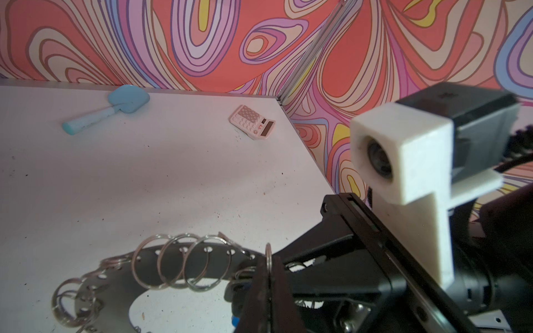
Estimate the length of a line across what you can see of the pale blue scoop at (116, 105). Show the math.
True span: about 19.4 cm
Edge pixels: (71, 135), (142, 89)
Span in the image = sqrt((142 - 71)^2 + (135 - 89)^2) = 85 px
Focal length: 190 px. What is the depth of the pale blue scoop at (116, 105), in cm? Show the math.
Depth = focal length * true span / span in the image = 190 * 19.4 / 85 = 43.4 cm
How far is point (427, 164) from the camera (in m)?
0.065
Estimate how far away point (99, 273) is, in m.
0.094
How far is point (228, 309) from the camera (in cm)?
37.4
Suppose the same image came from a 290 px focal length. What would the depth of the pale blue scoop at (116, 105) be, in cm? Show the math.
Depth = focal length * true span / span in the image = 290 * 19.4 / 85 = 66.2 cm
